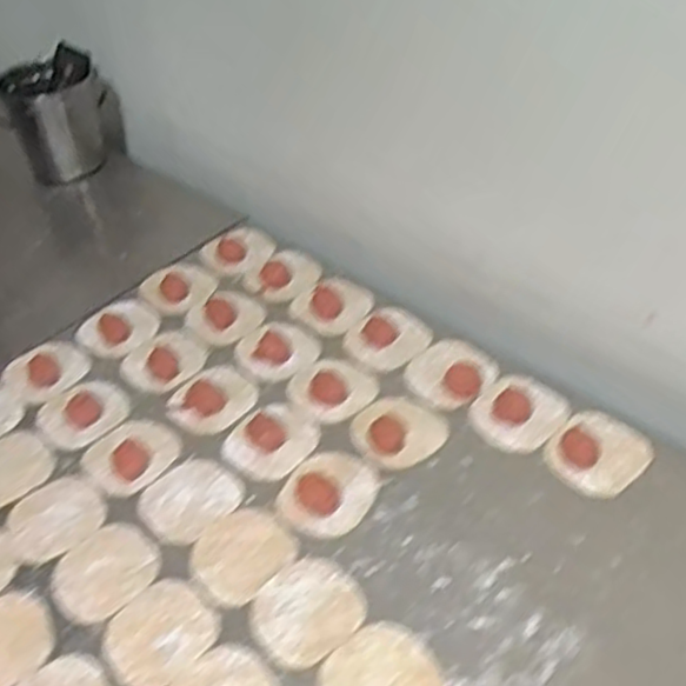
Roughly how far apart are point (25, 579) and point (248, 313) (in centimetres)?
35.6

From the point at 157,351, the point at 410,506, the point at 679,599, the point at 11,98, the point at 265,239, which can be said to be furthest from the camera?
the point at 11,98

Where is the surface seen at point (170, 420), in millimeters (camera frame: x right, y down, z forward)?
(-167, 75, 792)

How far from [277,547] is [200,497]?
89mm

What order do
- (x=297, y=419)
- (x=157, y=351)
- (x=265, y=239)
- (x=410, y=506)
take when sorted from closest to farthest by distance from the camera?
(x=410, y=506) < (x=297, y=419) < (x=157, y=351) < (x=265, y=239)

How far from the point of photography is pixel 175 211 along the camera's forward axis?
112.5 centimetres

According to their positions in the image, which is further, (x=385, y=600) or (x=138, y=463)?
(x=138, y=463)

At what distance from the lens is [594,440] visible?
739 millimetres

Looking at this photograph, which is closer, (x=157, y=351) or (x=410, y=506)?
(x=410, y=506)

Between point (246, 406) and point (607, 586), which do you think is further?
point (246, 406)

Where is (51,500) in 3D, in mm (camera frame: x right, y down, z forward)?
(-262, 142, 733)

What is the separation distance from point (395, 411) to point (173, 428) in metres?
0.21

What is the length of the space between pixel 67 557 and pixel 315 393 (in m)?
0.27

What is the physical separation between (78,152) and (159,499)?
2.056ft

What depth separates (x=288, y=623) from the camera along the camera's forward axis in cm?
63.2

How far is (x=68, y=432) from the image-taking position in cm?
79.3

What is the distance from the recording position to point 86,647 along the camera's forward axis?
0.63m

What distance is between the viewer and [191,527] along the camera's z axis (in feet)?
2.30

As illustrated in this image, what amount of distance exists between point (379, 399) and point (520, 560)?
0.683 feet

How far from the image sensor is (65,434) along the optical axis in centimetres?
79.3

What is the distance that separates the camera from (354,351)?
33.17 inches

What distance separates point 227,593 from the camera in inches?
25.78

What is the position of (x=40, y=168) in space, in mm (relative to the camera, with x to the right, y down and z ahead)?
(-421, -242, 1130)
